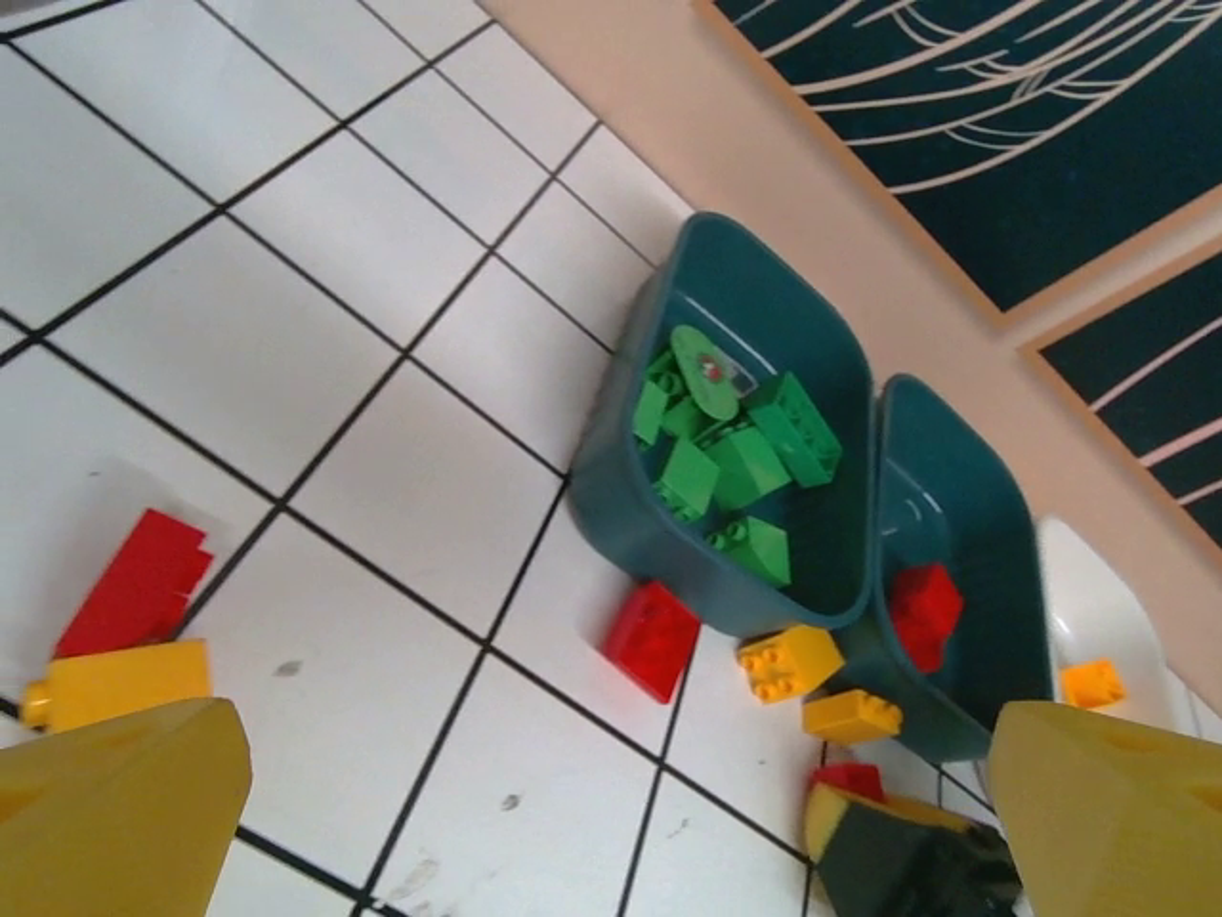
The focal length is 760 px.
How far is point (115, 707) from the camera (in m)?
0.20
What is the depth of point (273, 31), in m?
0.40
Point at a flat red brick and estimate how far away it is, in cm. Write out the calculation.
Location: (653, 637)
Opposite edges: (615, 615), (688, 660)
Span in pixels = √((688 - 615)² + (660 - 615)²) = 86 px
Real span ≈ 3.9 cm
Distance from the camera = focal length × real span / span in pixels = 760 × 3.9 / 86 = 34.5 cm
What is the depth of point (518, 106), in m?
0.50
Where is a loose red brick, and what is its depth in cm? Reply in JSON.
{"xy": [138, 579], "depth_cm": 22.2}
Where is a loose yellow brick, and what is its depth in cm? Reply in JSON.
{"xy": [125, 682], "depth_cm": 20.8}
